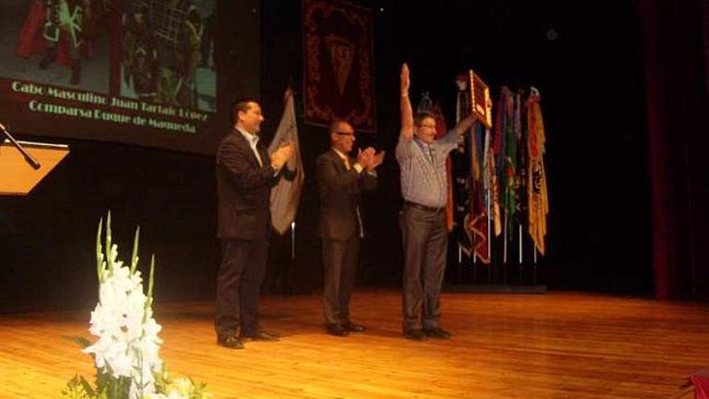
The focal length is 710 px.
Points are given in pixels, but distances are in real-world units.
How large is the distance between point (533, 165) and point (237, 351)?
433 centimetres

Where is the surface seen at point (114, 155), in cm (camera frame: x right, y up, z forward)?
(-193, 35, 567)

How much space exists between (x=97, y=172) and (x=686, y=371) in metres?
4.45

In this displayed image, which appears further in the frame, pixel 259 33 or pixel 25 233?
pixel 259 33

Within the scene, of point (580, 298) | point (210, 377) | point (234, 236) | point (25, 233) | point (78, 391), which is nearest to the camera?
point (78, 391)

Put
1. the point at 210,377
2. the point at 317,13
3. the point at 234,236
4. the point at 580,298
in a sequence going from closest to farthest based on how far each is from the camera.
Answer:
the point at 210,377 < the point at 234,236 < the point at 580,298 < the point at 317,13

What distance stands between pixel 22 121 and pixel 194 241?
192 centimetres

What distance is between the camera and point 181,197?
6113mm

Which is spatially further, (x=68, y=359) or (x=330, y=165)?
(x=330, y=165)

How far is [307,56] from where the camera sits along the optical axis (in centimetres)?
716

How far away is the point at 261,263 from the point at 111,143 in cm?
223

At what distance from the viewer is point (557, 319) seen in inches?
182

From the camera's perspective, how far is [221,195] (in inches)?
140

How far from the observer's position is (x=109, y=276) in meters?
1.28

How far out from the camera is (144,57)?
538 centimetres

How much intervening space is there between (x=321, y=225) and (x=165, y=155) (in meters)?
2.50

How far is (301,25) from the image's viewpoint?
718 cm

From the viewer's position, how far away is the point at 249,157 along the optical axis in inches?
138

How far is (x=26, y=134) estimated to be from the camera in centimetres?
480

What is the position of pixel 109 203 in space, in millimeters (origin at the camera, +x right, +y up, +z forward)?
(-1962, -32, 5656)

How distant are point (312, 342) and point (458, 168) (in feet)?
13.4

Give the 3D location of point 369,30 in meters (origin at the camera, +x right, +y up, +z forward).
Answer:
(0.16, 1.87, 7.82)

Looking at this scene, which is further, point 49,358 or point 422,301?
point 422,301
